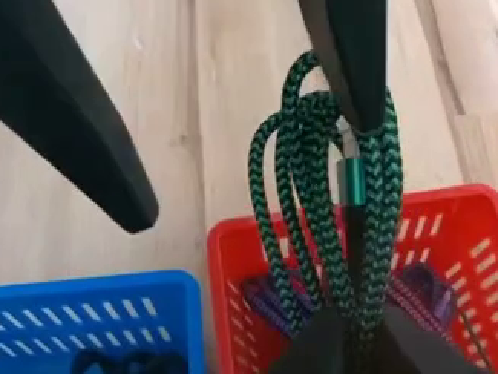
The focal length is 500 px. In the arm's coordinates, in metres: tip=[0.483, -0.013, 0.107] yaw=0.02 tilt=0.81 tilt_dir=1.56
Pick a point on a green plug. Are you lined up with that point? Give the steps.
Green plug: at (350, 193)
Where the gripper would land if lowered vertically: (360, 327)
Error right in the image ≈ -0.006 m
Error up in the image ≈ 0.015 m
Image right, in the arm's axes = (cos(yaw), sin(yaw)) = (cos(0.02), sin(0.02)) = (1.000, 0.020)
Image up, in the arm's axes = (-sin(yaw), cos(yaw)) = (-0.020, 1.000)
Move = error right × image right + error up × image up = -0.006 × (1.000, 0.020) + 0.015 × (-0.020, 1.000) = (-0.006, 0.015) m
Target = tip + move = (0.483, -0.013) + (-0.006, 0.015) = (0.477, 0.002) m
Length of the move = √((-0.006)² + 0.015²) = 0.016 m
Lined up (within 0.02 m)? 0.016 < 0.02, so yes
